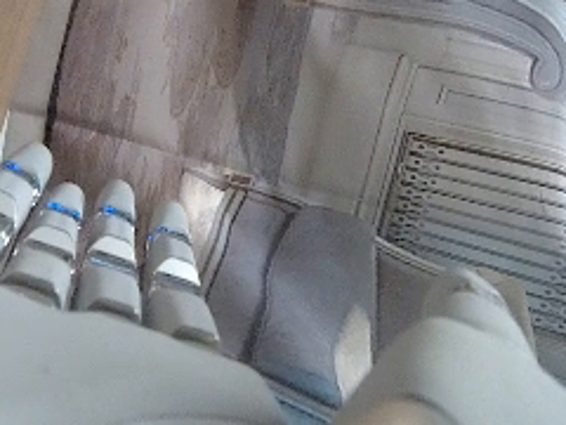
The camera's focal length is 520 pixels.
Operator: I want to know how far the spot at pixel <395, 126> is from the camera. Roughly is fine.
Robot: About 20 inches.
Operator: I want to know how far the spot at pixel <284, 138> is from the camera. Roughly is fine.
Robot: About 21 inches.
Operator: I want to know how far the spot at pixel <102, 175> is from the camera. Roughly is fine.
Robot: About 20 inches.
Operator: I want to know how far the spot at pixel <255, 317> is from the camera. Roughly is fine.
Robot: About 20 inches.
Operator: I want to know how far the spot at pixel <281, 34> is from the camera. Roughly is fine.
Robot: About 21 inches.
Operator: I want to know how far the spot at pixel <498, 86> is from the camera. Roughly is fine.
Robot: About 20 inches.
